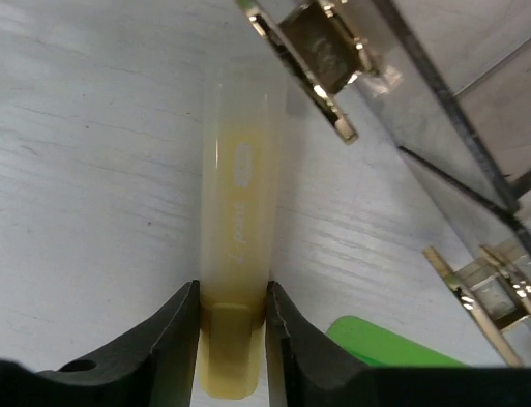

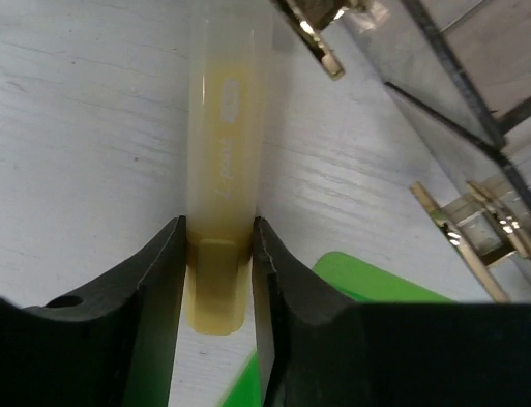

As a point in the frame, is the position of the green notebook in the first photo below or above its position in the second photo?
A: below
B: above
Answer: A: below
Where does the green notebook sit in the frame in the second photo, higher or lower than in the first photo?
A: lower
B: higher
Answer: B: higher
